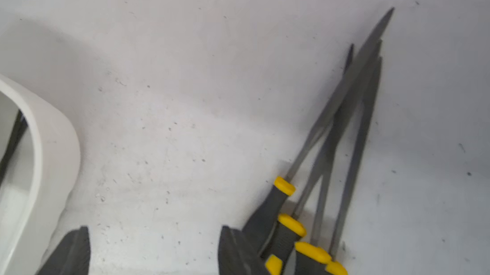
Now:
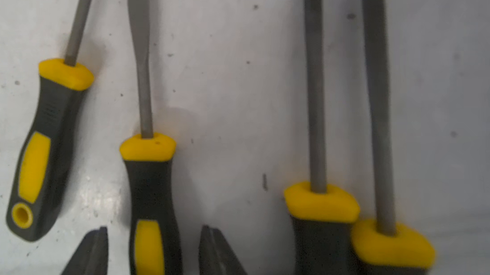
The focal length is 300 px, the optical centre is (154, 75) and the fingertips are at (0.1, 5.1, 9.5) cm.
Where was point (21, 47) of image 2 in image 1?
[210, 142]
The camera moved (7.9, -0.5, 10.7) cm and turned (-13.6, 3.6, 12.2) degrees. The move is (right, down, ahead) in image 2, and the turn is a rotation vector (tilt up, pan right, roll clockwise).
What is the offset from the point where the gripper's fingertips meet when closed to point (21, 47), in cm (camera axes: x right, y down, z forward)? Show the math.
In image 1: (210, 142)
Lens distortion: small
With the camera's turn undone = (210, 142) rotated by (13.6, -3.6, -12.2) degrees = (195, 59)
Disparity in x = 195 - 21 = 174 px
Pixels from centre = 195 - 154 = 41 px
Depth = (focal length × move right - pixels from centre × move ahead) / disparity = (300 × 7.9 - 41 × 10.7) / 174 = (2370 - 438.7) / 174 = 1931.3 / 174 = 11.1 cm
Right of the camera = (x - centre x) × depth / focal length = (21 - 154) × 11.1 / 300 = -4.9 cm
Down from the camera = (y - centre y) × depth / focal length = (47 - 75) × 11.1 / 300 = -1.0 cm
From the fingertips = (right, down, depth) - fingertips = (-4.9, -1.0, 11.1) - (0.1, 5.1, 9.5) = (-5.0, -6.1, 1.6) cm
Between the fingers? no
